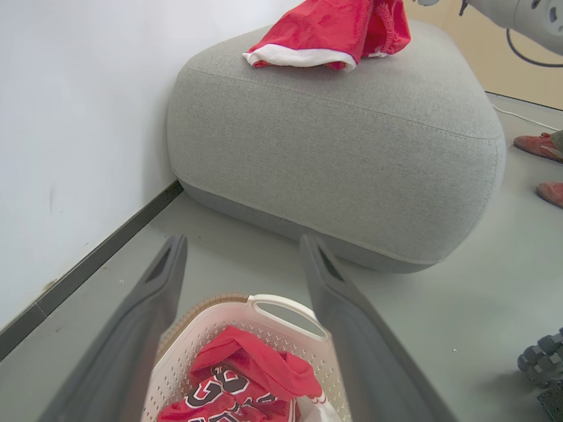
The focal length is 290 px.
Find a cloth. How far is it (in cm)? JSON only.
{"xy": [329, 33], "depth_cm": 38.4}
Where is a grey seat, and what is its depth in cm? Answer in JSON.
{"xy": [352, 157], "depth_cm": 41.4}
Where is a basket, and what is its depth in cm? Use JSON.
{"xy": [227, 309], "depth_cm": 35.8}
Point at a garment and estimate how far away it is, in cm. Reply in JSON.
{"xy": [251, 380], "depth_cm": 30.8}
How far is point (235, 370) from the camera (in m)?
0.319
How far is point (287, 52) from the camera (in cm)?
41.3
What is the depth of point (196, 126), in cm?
50.4
